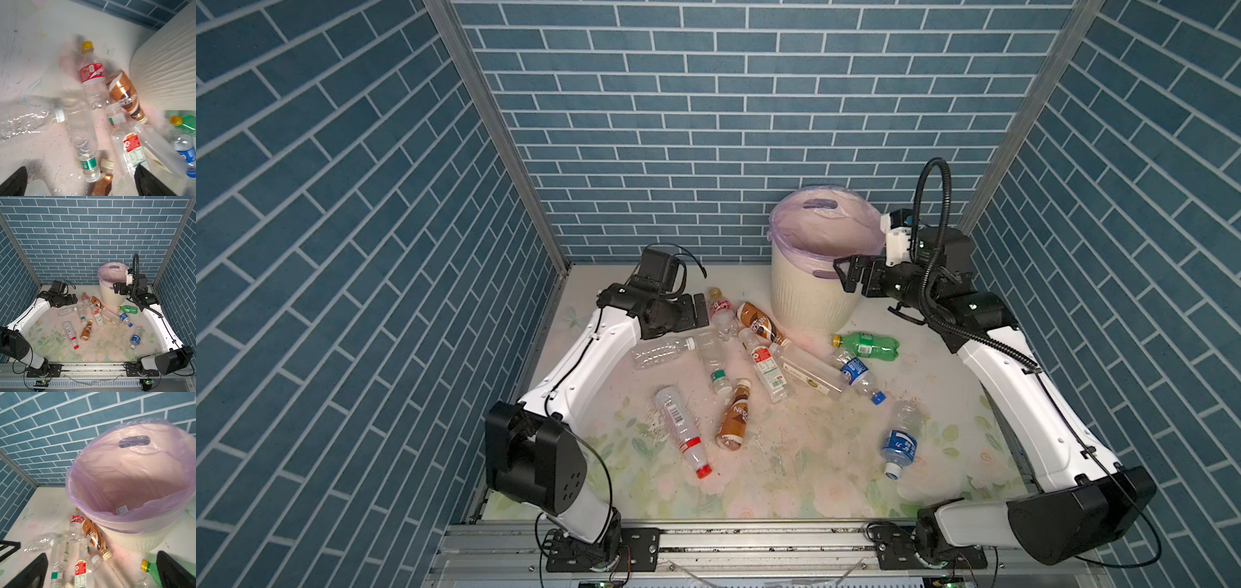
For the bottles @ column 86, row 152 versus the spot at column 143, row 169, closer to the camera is the spot at column 143, row 169.
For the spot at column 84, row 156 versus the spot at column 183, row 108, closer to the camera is the spot at column 84, row 156.
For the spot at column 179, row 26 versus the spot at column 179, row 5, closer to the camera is the spot at column 179, row 26.
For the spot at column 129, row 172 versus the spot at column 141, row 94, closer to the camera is the spot at column 129, row 172.
